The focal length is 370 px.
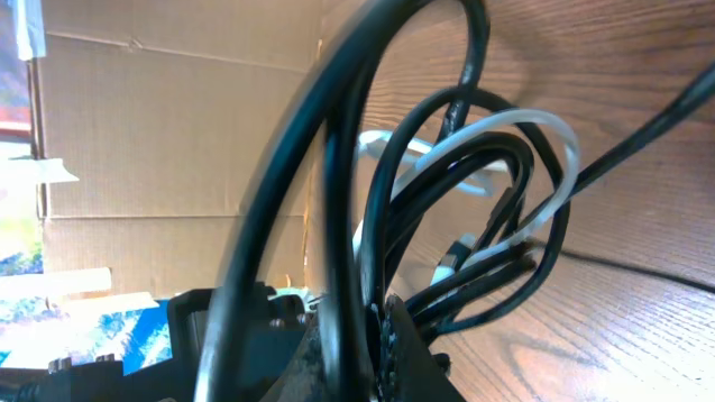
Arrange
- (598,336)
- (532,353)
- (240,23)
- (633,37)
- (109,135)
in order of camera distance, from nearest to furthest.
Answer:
1. (633,37)
2. (598,336)
3. (532,353)
4. (109,135)
5. (240,23)

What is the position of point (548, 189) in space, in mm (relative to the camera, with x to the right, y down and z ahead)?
(176, -11, 335)

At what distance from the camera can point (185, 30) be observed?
0.810 m

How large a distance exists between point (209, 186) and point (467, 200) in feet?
2.250

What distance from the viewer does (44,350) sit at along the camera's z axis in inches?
32.91

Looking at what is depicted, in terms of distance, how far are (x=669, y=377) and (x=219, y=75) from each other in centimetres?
91.5

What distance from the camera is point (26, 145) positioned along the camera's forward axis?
74.2cm

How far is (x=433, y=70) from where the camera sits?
498 millimetres

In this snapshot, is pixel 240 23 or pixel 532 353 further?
pixel 240 23

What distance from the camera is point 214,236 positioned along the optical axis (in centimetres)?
93.5

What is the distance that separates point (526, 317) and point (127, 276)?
89.1cm

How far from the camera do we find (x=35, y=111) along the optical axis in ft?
2.416

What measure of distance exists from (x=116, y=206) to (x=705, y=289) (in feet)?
3.223

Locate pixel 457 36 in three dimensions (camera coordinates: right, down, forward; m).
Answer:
(0.125, -0.206, 0.453)

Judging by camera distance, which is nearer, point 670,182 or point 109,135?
point 670,182

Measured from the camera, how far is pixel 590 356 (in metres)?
0.299

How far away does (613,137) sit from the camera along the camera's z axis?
285mm

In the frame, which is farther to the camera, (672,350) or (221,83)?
(221,83)

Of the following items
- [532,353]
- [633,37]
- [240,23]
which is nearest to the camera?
[633,37]

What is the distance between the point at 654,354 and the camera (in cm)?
25.9

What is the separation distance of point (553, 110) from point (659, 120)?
8.6 centimetres

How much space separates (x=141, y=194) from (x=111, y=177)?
7.1cm

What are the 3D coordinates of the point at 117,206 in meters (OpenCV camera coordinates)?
(-0.555, 0.012, 0.830)
